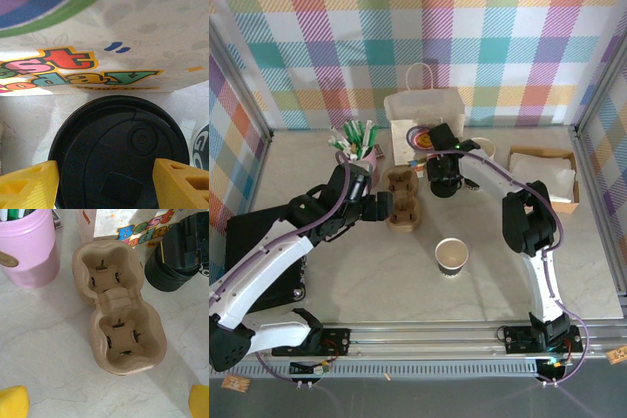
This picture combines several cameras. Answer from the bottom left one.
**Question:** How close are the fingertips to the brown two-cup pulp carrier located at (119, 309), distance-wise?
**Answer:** Approx. 19.9cm

